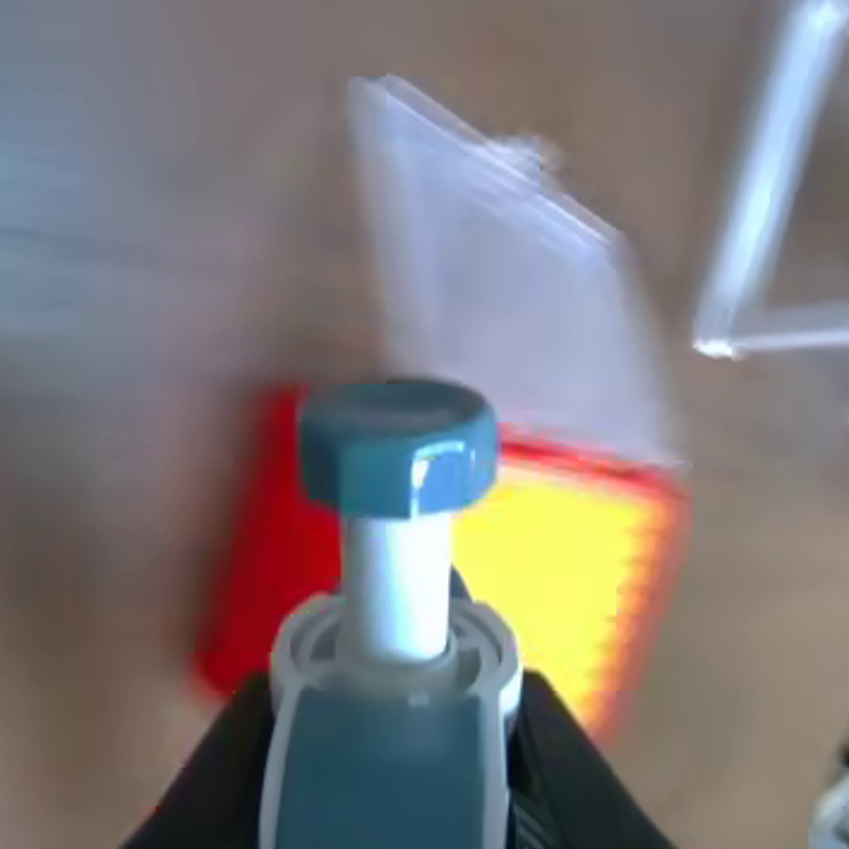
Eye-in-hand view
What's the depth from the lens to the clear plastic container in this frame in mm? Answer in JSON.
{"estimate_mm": 263}

